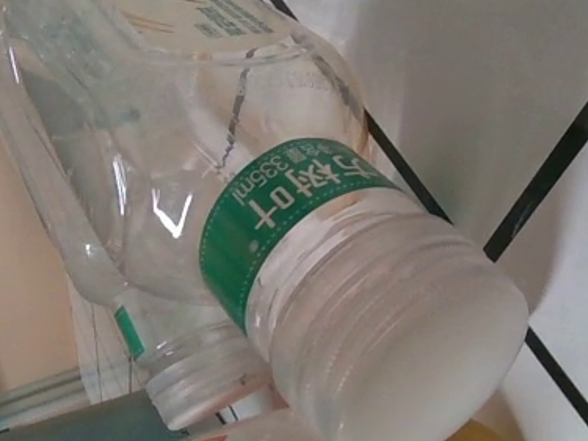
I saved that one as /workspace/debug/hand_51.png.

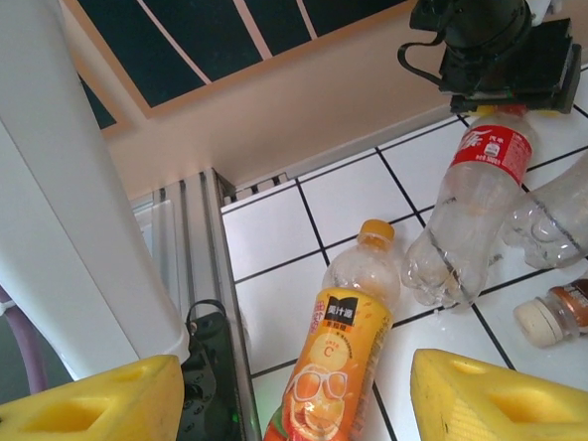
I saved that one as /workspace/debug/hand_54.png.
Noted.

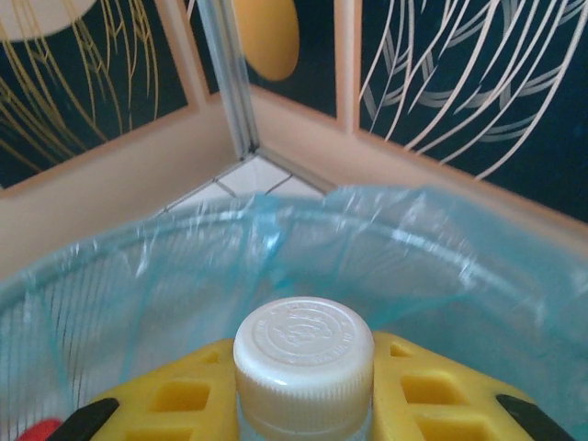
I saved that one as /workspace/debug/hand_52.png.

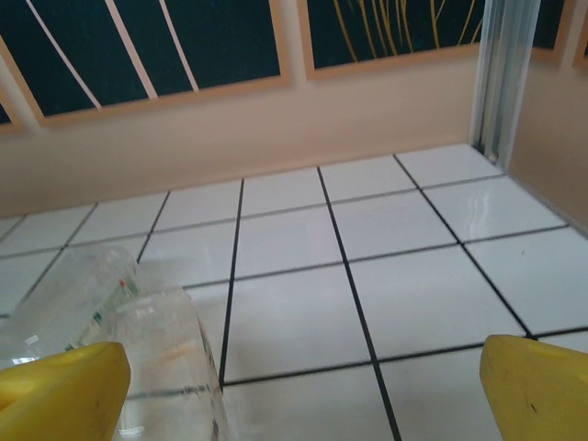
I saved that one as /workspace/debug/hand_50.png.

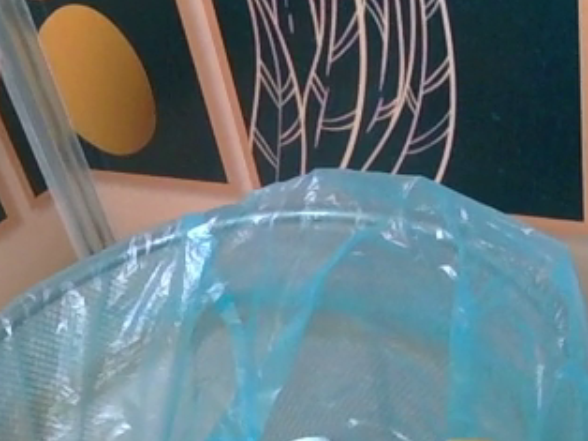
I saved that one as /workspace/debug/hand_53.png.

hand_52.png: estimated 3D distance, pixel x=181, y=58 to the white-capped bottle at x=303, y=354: 24.6 in
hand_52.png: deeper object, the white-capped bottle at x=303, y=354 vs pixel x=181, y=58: pixel x=181, y=58
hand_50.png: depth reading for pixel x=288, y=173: 18.7 in
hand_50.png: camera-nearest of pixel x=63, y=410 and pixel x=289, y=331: pixel x=63, y=410
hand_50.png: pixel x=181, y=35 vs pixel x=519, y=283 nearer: pixel x=519, y=283
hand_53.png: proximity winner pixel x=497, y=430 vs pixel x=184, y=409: pixel x=497, y=430
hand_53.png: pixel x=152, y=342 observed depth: 14.6 in
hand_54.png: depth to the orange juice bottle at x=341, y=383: 10.2 in
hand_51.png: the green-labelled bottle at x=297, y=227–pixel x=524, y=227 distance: 1.7 in
